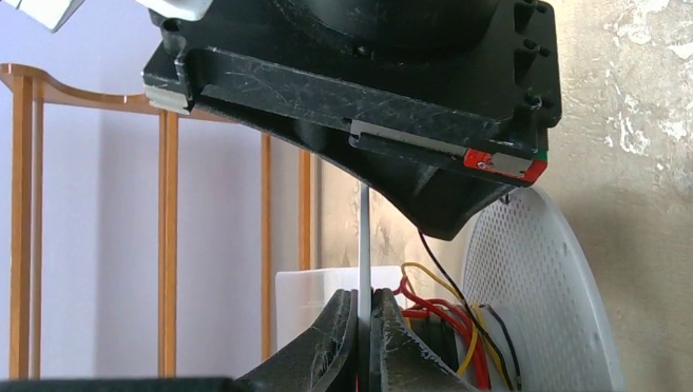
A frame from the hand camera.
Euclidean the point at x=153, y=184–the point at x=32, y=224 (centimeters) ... 18
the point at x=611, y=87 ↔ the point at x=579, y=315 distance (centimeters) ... 13
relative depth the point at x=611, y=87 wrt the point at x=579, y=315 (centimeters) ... 8
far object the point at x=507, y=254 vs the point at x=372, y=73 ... point at x=507, y=254
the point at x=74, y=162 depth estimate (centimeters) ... 62
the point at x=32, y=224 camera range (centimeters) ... 50
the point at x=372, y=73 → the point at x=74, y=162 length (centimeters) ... 63
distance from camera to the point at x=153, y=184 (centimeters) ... 66
